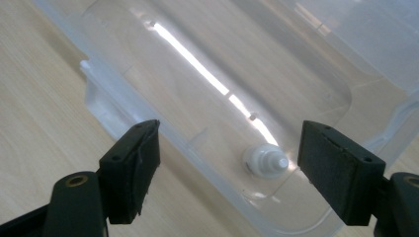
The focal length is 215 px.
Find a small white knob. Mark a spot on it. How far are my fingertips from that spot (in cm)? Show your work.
Where the fingertips would meet: pixel (226, 134), depth: about 11.2 cm
Small white knob: pixel (265, 162), depth: about 23.6 cm
Forward = object depth - fingertip depth = 23.6 - 11.2 = 12.4 cm
Right of the fingertips: about 5.3 cm
Down from the fingertips: about 3.9 cm
Straight-line distance = sqrt(forward^2 + right^2 + down^2) = sqrt(12.4^2 + 5.3^2 + 3.9^2) = 14.0 cm
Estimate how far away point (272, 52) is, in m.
0.253
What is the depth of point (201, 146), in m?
0.236
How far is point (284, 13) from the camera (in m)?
0.260
